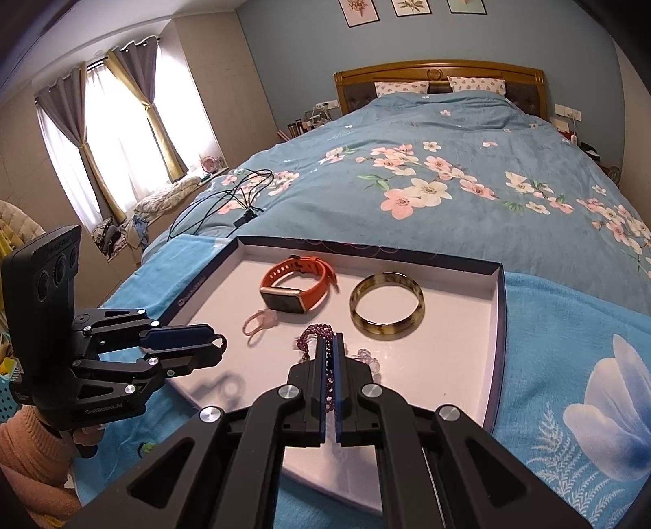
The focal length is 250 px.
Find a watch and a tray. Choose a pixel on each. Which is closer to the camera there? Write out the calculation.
Watch: pixel (279, 298), depth ≈ 21.3 cm
Tray: pixel (451, 359), depth ≈ 15.4 cm
Depths: 15.4 < 21.3
Answer: tray
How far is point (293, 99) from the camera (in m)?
2.12
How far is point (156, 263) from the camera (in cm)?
40.3
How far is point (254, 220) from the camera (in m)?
0.55
